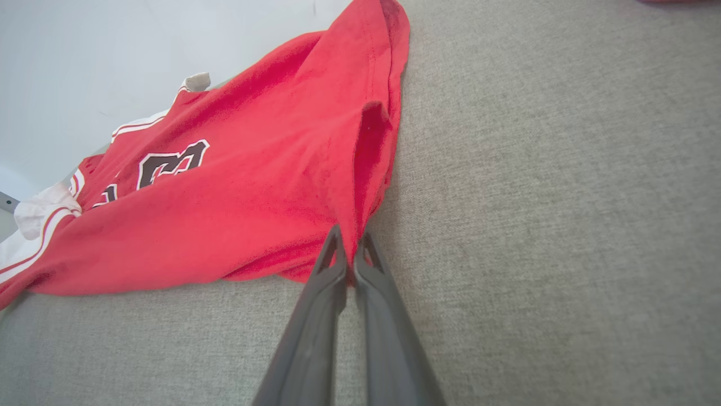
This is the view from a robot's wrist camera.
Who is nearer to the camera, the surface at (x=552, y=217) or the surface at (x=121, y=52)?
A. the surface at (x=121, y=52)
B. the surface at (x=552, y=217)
B
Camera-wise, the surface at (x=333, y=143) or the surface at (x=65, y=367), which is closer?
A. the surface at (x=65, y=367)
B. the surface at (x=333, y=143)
B
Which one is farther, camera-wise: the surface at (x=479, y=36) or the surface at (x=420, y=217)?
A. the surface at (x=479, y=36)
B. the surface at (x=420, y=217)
A
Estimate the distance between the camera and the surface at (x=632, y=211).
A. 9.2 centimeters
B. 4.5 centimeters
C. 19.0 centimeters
A
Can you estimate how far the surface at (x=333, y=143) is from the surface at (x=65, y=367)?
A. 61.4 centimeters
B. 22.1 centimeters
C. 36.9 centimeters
B
